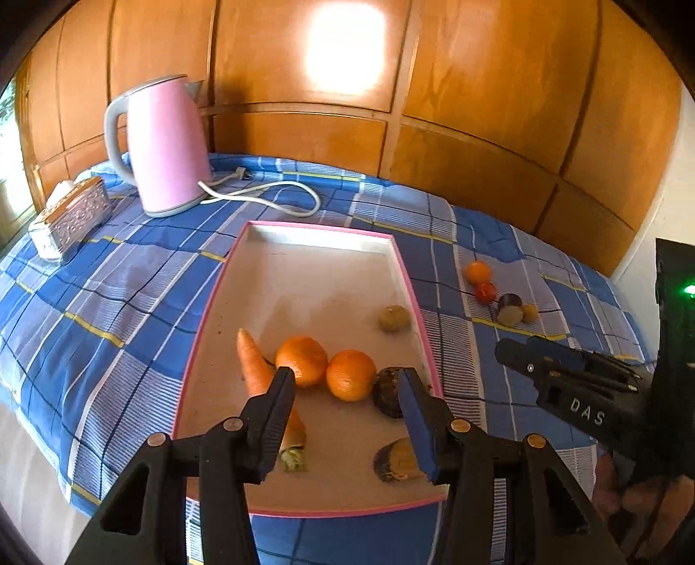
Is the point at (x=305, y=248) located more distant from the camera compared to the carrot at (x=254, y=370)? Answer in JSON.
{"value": true}
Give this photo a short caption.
Gripper over a tray of produce
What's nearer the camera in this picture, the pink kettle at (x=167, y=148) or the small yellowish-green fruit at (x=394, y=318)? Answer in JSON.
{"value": "small yellowish-green fruit"}
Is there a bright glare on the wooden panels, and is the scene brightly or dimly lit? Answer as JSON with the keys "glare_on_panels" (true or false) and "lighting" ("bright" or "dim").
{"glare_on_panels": true, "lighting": "bright"}
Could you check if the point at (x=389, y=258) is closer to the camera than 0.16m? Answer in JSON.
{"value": false}
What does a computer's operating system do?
It manages the computer's hardware and lets other programs run on it.
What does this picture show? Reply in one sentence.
A black two-fingered gripper reaches over a shallow tray holding a carrot, two orange fruits and a few other items, on a checked cloth with a pink kettle behind.
